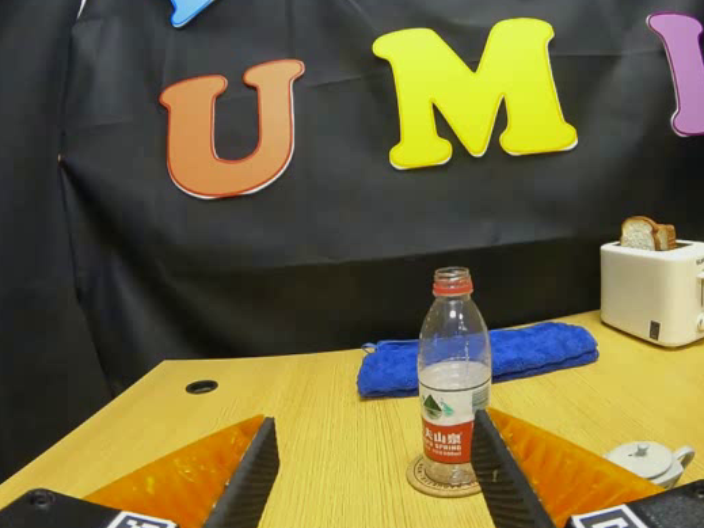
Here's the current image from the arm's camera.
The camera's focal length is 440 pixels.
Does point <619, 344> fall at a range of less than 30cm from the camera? No
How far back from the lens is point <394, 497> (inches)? 12.5in
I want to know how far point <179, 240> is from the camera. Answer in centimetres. 72.3cm
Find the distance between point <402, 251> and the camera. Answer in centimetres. 69.6cm
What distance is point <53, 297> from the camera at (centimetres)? 65.5cm
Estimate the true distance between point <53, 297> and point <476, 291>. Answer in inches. 30.2in
